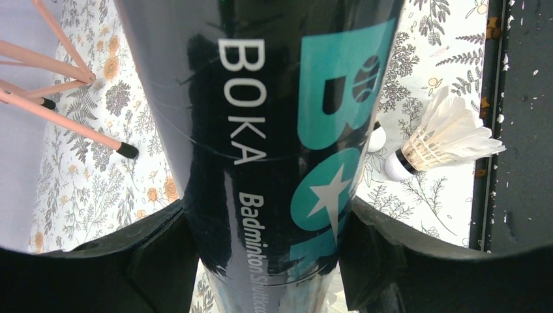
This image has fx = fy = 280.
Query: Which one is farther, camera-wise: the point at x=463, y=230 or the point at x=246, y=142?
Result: The point at x=463, y=230
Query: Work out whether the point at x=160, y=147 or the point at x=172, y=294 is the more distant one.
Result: The point at x=160, y=147
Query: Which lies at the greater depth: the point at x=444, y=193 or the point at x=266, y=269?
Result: The point at x=444, y=193
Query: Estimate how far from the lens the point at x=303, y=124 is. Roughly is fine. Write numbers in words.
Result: Six centimetres
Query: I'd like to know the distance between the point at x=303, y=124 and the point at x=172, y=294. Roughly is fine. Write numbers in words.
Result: Eight centimetres
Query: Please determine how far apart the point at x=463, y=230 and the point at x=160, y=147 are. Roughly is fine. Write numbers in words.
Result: Thirty-eight centimetres
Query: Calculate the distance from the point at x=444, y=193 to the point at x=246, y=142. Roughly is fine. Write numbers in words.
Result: Twenty-four centimetres
